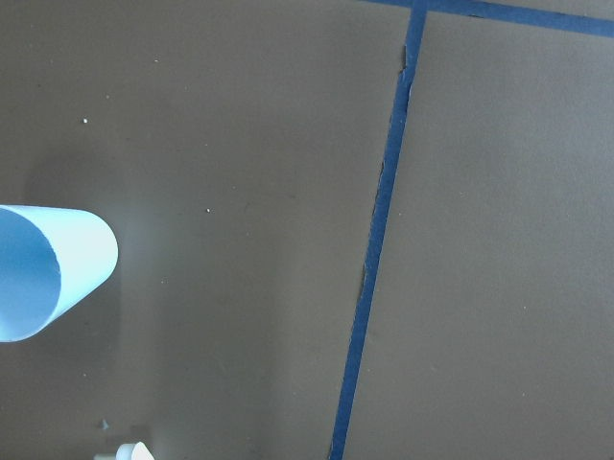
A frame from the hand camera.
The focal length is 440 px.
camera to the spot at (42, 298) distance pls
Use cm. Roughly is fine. 29cm
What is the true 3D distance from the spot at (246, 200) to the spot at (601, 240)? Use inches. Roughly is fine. 10in
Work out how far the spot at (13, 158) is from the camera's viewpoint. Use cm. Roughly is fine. 32cm
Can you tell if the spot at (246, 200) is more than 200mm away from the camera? yes
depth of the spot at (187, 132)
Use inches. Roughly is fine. 12in
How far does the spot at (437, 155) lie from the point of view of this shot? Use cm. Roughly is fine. 30cm
